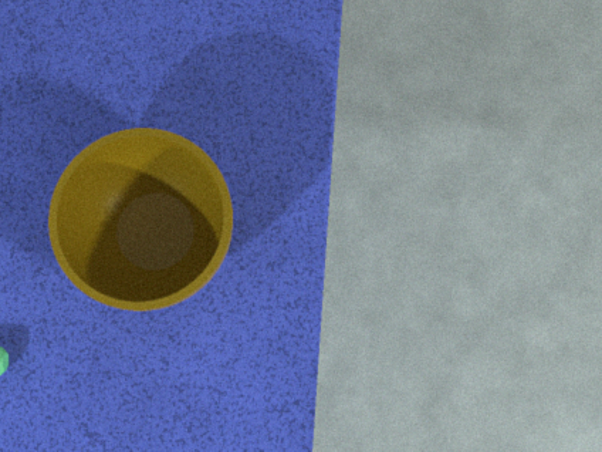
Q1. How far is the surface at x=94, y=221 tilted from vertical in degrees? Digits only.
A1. 38

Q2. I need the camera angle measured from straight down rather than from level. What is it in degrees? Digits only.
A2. 9

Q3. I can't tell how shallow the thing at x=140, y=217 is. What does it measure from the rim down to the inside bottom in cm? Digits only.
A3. 4.8

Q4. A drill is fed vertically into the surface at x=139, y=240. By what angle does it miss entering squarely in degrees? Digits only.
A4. 0

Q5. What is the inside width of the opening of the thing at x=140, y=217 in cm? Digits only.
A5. 8.8

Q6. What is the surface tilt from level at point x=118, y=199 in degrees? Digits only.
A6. 43

